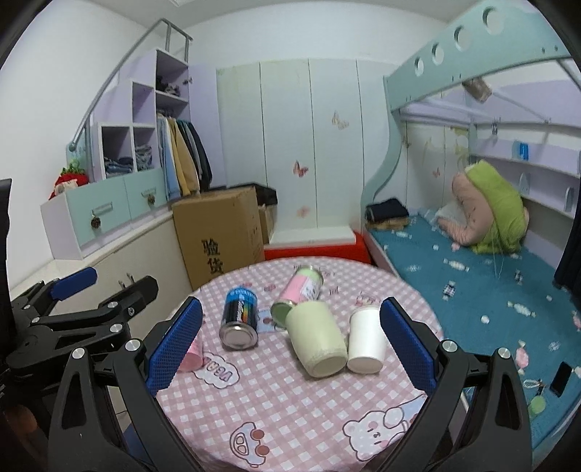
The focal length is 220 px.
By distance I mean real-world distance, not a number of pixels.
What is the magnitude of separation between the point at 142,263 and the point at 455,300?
1433mm

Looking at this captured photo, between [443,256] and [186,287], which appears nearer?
[443,256]

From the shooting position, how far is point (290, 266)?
625 millimetres

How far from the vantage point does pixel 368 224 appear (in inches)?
64.16

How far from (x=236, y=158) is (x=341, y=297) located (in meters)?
1.572

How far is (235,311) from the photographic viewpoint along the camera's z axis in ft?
1.157

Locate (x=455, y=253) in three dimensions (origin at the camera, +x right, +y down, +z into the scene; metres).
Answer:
(1.005, 0.103, 1.090)

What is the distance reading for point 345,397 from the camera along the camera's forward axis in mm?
241

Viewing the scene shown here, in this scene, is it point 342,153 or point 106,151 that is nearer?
point 106,151

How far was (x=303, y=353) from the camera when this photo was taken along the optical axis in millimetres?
277

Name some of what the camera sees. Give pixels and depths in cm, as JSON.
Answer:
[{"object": "round table", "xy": [291, 418], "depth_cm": 21.9}, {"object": "pink-and-green can", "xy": [297, 294], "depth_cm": 39.0}, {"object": "white cup", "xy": [366, 338], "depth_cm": 27.7}, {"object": "pale green cup", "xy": [315, 338], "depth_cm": 28.2}, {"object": "blue can", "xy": [240, 320], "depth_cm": 33.4}]

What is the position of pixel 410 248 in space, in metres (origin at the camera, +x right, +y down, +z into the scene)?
(0.743, 0.073, 1.243)

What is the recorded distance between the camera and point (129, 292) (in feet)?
0.368

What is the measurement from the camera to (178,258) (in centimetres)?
122.6

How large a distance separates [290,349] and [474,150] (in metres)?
2.222

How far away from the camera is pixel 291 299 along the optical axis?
1.237 ft

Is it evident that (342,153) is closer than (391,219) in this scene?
No

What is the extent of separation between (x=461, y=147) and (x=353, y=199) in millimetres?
1205
